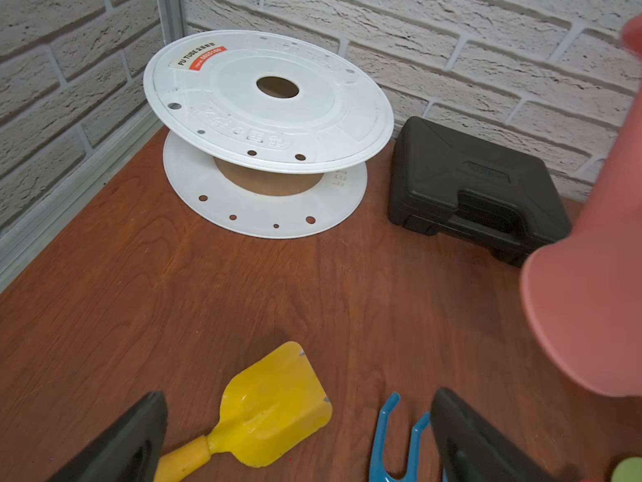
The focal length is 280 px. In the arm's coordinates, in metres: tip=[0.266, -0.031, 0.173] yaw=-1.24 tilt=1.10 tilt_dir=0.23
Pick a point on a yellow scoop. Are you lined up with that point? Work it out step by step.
Yellow scoop: pixel (270, 398)
Going straight down, the gripper lands at: (260, 430)
Offset right in the image ≈ 0.007 m
Offset up in the image ≈ 0.022 m
Image right, in the arm's axes = (cos(yaw), sin(yaw)) = (cos(-1.24), sin(-1.24)) = (0.325, -0.946)
Image up, in the arm's axes = (-sin(yaw), cos(yaw)) = (0.946, 0.325)
Move = offset right × image right + offset up × image up = 0.007 × (0.325, -0.946) + 0.022 × (0.946, 0.325) = (0.023, 0.001) m
New position = tip + move = (0.266, -0.031) + (0.023, 0.001) = (0.289, -0.030) m
Distance to move = √(0.023² + 0.001²) = 0.023 m
Lined up (within 0.02 m)? 0.023 ≥ 0.02, so no
